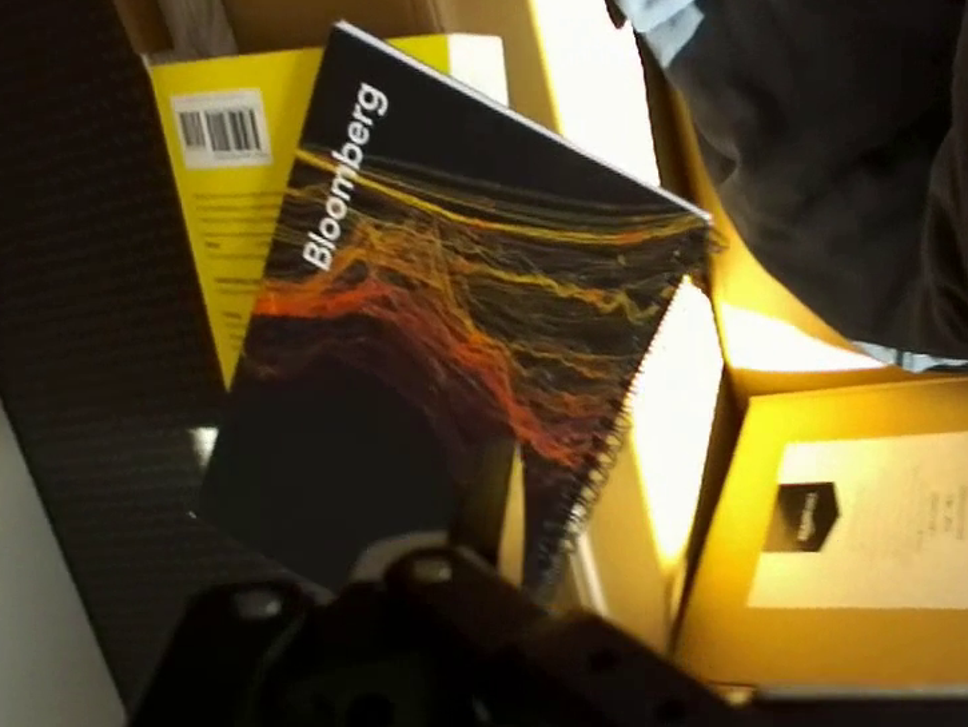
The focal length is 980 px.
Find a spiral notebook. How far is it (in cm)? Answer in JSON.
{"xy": [479, 263], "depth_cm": 35.6}
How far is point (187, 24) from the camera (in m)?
0.861
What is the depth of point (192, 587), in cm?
150.7
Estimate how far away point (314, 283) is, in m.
0.378
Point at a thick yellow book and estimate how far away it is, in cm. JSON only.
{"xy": [231, 100], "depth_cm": 37.5}
